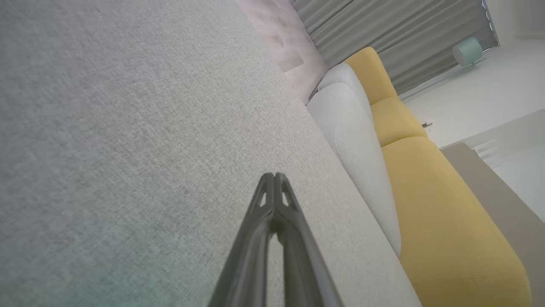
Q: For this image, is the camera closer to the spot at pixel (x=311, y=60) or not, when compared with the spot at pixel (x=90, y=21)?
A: no
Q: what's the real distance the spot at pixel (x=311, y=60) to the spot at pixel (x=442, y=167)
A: 72.9 inches
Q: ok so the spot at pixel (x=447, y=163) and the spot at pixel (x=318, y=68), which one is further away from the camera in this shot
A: the spot at pixel (x=318, y=68)
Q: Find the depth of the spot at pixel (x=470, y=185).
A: 48.1 inches
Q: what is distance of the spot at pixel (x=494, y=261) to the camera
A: 24.4 inches
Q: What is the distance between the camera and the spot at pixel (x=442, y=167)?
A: 43.1 inches
